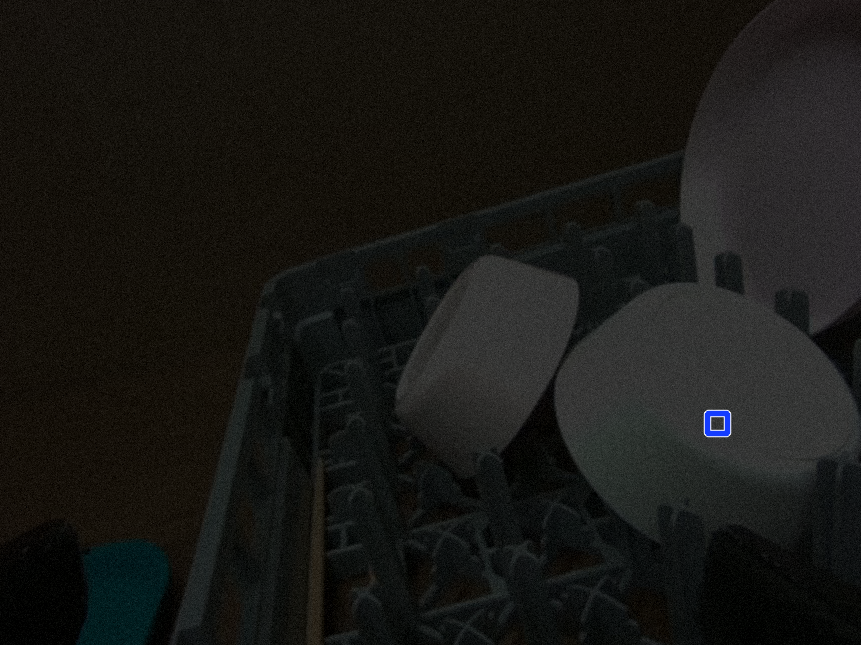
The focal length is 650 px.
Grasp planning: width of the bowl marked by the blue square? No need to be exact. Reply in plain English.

About 10 centimeters.

